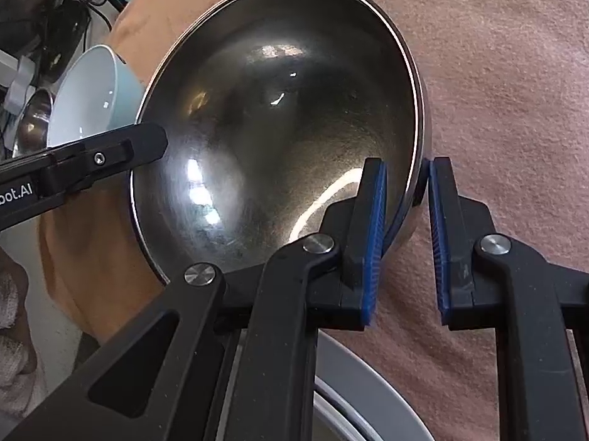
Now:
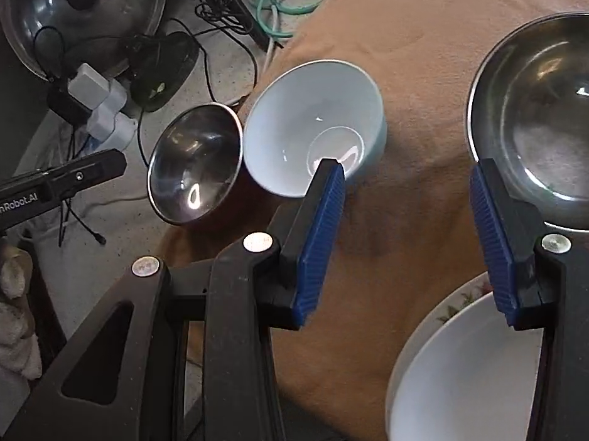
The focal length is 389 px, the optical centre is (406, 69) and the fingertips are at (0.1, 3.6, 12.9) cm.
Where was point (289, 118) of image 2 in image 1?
[86, 104]
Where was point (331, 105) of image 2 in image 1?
[112, 90]
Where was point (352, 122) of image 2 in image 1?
[115, 111]
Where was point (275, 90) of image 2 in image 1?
[73, 77]
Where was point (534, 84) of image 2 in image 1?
[233, 81]
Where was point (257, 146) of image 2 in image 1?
[64, 130]
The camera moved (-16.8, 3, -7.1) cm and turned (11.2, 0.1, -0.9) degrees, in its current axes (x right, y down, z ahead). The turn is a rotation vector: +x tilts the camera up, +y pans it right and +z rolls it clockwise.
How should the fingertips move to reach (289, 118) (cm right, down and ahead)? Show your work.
In image 1: (86, 104)
Lens distortion: too large to triangulate
Estimated depth ≈ 29.7 cm
Right of the camera ≈ -9.3 cm
Down from the camera ≈ 3.9 cm
Offset = (right, down, depth) - fingertips = (-9.3, 3.9, 29.7) - (0.1, 3.6, 12.9) = (-9.4, 0.3, 16.8) cm
If I closed now, would that point be between the fingertips? no
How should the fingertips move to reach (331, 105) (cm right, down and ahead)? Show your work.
In image 1: (112, 90)
Lens distortion: too large to triangulate
Estimated depth ≈ 29.9 cm
Right of the camera = (x - centre x) × depth / focal length = (331 - 406) × 29.9 / 389 = -5.8 cm
Down from the camera = (y - centre y) × depth / focal length = (105 - 69) × 29.9 / 389 = 2.8 cm
Offset = (right, down, depth) - fingertips = (-5.8, 2.8, 29.9) - (0.1, 3.6, 12.9) = (-5.9, -0.8, 17.0) cm
If I closed now, would that point be between the fingertips? no
